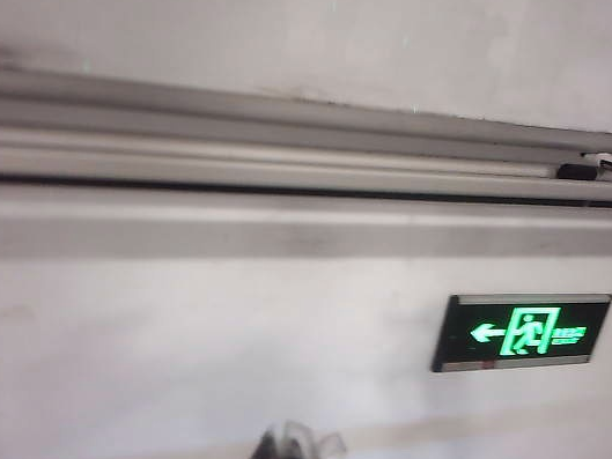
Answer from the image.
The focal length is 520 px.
What is the true 3D distance from the white wall near (181,360) to the point at (610,333)? In mm, please.
=> 865 millimeters.
What is the depth value of the white wall near (181,360)? In mm, please.
=> 799 millimeters.
Which is more close to camera, the point at (455,125) or the point at (610,333)?
=> The point at (455,125).
Is the point at (603,446) more than 600 millimeters from where the picture was taken?
=> Yes.
Which is farther out, the point at (144,454) or the point at (149,110)?
=> The point at (144,454).
